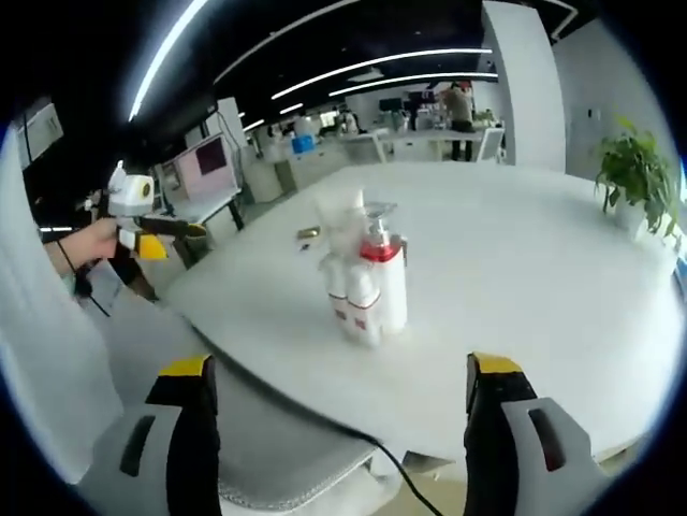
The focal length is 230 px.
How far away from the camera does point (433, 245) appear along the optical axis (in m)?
0.43

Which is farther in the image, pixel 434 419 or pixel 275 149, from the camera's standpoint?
pixel 275 149

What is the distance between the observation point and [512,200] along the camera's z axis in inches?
20.52

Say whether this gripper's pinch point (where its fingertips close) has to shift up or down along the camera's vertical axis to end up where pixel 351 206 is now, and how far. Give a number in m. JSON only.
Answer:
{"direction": "up", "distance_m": 0.108}

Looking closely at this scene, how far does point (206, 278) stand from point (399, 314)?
1.704 ft

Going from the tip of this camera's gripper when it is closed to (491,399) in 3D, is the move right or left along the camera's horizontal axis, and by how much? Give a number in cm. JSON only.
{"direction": "right", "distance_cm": 4.4}

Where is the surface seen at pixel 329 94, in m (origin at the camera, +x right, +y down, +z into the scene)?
(-0.281, -4.025, 4.513)

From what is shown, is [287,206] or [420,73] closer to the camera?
[287,206]

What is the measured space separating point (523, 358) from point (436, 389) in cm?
11.9

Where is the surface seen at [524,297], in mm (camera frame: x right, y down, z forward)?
(280, 59, 258)

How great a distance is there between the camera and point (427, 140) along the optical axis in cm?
208.7

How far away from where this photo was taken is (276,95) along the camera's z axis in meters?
4.35

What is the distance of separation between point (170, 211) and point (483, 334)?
182.1cm

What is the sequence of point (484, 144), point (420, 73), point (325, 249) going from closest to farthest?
point (325, 249)
point (484, 144)
point (420, 73)

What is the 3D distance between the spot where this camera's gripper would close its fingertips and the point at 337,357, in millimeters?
164

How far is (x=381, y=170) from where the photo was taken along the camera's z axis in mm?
1068

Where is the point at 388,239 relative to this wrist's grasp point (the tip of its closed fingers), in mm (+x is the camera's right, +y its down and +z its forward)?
(36, -74, 93)

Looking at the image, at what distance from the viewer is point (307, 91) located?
4.45 metres

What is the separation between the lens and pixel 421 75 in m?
3.73

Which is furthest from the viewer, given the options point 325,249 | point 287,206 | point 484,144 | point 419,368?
point 484,144

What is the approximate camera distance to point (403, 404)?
0.20 metres

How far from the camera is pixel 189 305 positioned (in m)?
0.45

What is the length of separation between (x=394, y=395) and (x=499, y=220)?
0.47m

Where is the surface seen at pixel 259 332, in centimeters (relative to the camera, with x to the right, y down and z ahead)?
(-13.2, 12.1, 34.0)

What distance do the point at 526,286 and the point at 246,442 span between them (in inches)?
17.83

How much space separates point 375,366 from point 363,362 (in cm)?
1.6

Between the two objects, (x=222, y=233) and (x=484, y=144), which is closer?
(x=484, y=144)
